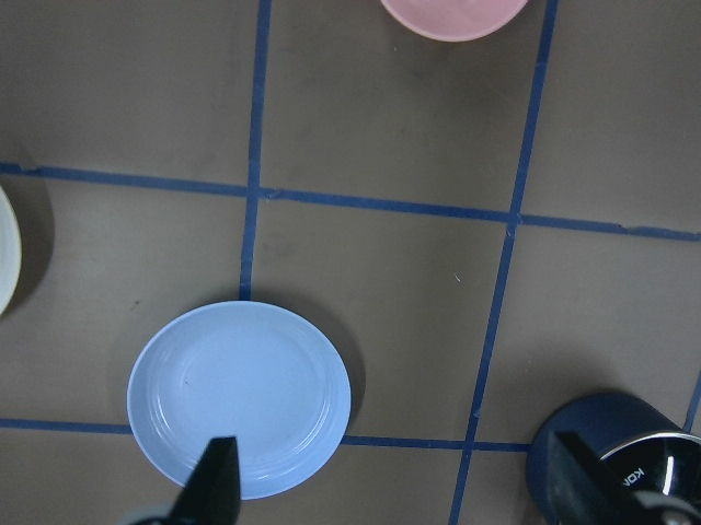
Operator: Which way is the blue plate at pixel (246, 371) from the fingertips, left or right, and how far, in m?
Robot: Left: 0.113m
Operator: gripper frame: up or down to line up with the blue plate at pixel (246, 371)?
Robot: Down
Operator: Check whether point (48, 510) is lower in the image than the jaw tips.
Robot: Yes
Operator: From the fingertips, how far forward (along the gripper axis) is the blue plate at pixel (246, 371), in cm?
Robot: 31.4cm
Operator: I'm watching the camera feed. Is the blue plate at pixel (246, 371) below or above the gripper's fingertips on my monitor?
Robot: Above
